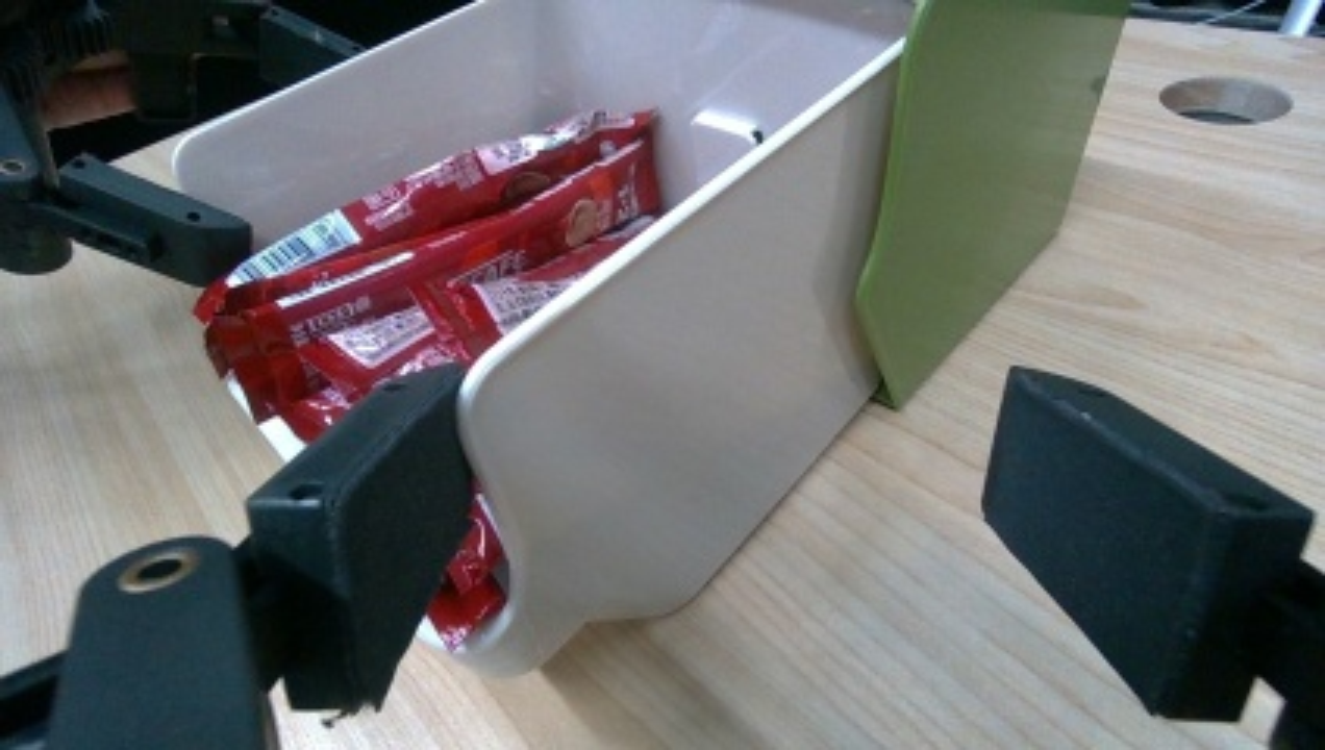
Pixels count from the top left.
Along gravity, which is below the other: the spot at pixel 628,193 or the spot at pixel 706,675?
the spot at pixel 706,675
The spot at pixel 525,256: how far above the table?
6.4cm
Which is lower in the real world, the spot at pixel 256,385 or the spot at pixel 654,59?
the spot at pixel 256,385
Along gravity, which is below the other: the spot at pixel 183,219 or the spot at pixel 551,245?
the spot at pixel 551,245
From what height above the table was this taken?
17.2cm
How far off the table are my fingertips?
8.7cm
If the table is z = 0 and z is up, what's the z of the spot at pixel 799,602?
0.0cm
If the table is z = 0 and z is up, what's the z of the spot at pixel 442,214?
7.7cm
